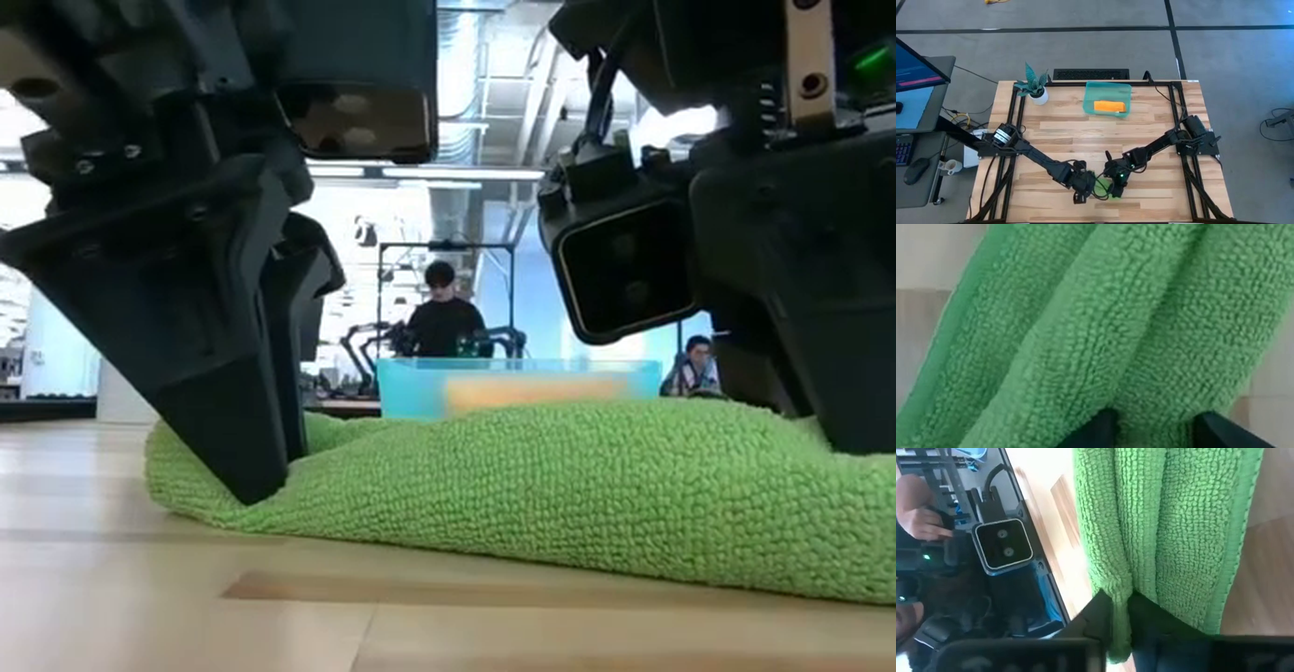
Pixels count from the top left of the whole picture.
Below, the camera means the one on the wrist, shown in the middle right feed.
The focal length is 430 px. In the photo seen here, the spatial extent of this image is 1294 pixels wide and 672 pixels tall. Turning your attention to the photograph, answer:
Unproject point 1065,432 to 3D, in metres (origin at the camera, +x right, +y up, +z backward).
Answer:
(-0.006, -0.021, -0.091)

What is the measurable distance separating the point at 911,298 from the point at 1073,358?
0.045 m

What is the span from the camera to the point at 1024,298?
99 millimetres

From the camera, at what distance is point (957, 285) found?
99mm

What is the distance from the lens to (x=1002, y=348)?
0.321 ft

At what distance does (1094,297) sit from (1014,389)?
2.6 cm

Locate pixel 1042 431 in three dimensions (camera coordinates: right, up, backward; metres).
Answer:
(-0.011, -0.020, -0.090)

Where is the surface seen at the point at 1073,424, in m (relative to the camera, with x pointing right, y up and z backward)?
(-0.005, -0.019, -0.092)

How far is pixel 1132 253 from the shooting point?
0.301 ft

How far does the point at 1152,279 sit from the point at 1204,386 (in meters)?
0.027

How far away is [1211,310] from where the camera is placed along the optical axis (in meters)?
0.095

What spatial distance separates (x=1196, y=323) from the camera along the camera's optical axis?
0.313ft

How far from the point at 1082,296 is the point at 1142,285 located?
1.3 cm

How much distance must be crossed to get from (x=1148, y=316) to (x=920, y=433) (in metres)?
0.058

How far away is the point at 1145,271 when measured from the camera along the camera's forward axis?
0.092 metres

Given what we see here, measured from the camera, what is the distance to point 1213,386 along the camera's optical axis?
9.6 centimetres

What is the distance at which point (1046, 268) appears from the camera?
0.327 feet
